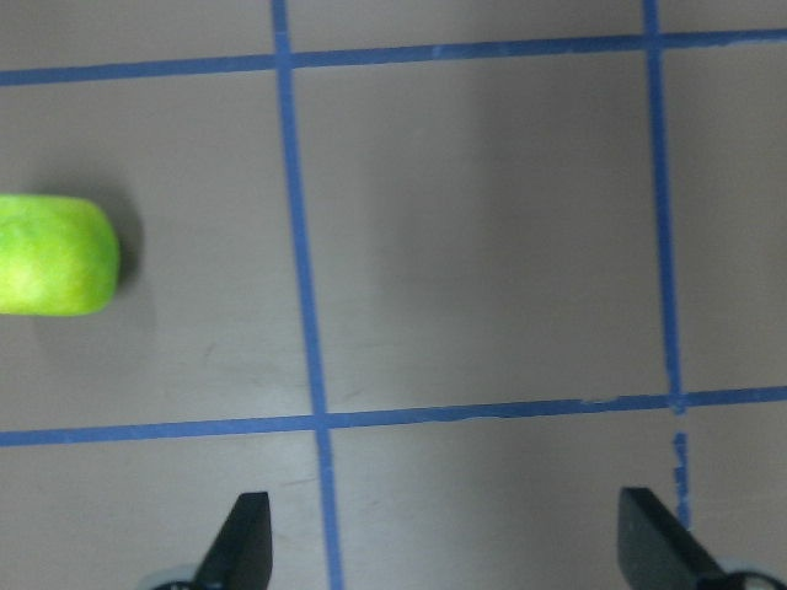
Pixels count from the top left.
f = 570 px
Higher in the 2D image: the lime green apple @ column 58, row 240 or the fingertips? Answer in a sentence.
In the 2D image, the lime green apple @ column 58, row 240 appears higher than the fingertips.
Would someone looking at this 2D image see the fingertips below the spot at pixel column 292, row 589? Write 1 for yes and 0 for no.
0.
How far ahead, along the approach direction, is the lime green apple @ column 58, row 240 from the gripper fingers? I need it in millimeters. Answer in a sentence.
Projected onto the approach axis, the distance from the fingertips to the lime green apple @ column 58, row 240 comes to 165 millimeters.
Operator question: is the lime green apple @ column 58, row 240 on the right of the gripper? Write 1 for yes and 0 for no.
0
